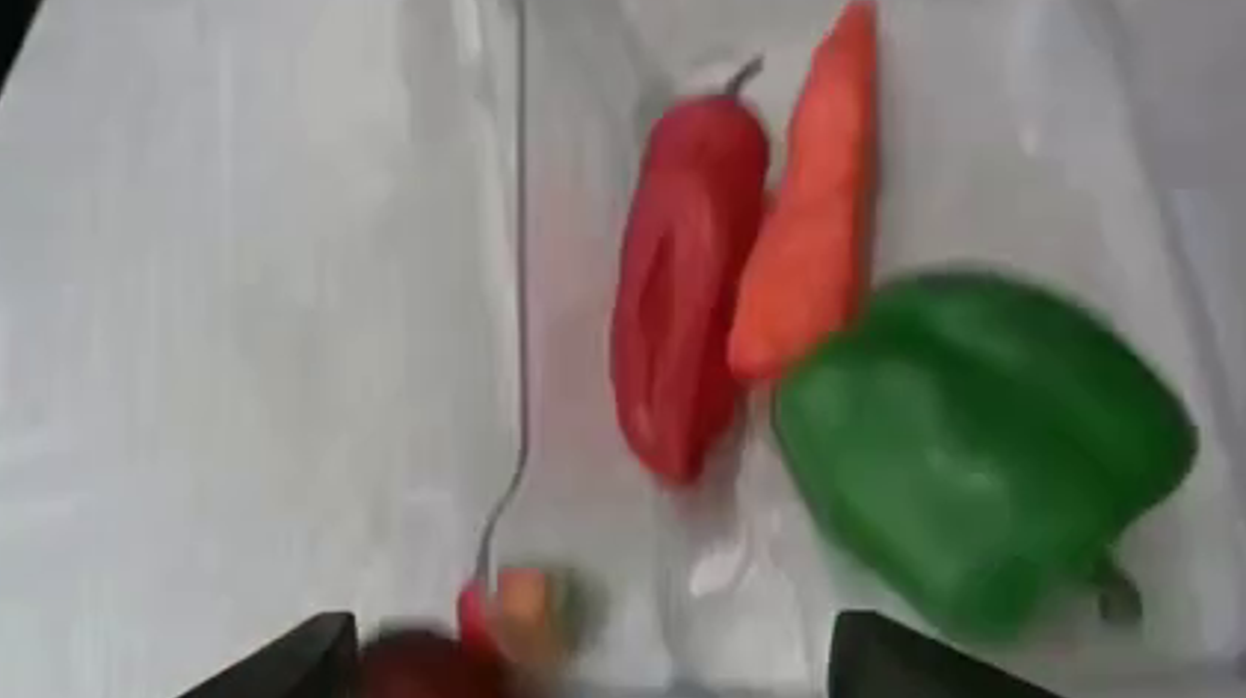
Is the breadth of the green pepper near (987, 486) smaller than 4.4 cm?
no
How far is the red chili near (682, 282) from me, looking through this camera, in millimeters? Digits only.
254
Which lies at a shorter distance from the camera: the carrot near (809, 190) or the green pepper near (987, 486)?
green pepper
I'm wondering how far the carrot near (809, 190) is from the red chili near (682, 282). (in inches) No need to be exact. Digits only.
2
